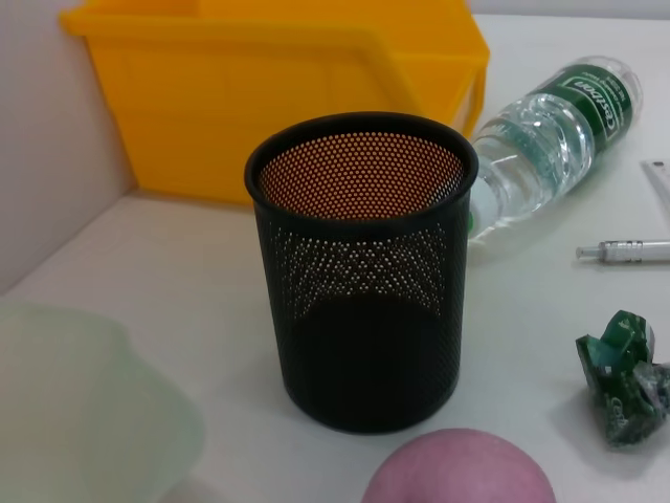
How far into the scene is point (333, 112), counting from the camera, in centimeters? The depth is 33.3 cm.
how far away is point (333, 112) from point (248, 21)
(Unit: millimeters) About 61 mm apart.
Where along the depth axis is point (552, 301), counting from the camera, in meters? Approximately 0.310 m.
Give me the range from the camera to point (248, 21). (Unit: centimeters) Estimated at 32.1 cm.
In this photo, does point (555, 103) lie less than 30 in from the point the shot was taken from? yep
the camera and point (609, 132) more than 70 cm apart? nope
